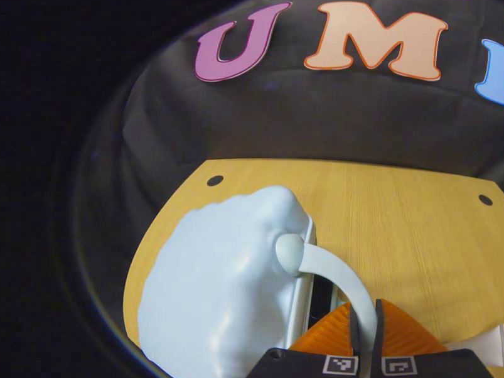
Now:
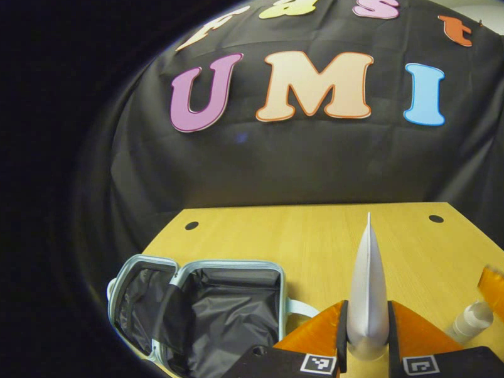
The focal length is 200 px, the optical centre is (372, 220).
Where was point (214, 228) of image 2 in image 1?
[242, 183]
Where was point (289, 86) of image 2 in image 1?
[348, 35]
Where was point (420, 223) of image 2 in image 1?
[470, 201]
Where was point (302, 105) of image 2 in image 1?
[363, 56]
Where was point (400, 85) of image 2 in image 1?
[475, 57]
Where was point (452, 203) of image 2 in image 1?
[501, 187]
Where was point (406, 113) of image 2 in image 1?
[477, 86]
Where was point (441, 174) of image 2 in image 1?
[497, 155]
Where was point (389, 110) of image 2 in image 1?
[460, 80]
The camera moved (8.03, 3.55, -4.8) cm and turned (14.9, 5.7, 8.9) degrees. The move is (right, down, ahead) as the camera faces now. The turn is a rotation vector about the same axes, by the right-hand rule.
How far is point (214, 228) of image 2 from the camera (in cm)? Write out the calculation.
Match in image 1: (242, 183)
Lens distortion: too large to triangulate
Depth ≈ 47.8 cm
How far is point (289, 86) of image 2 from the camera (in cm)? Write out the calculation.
Match in image 1: (348, 35)
Lens distortion: too large to triangulate
Depth ≈ 41.3 cm
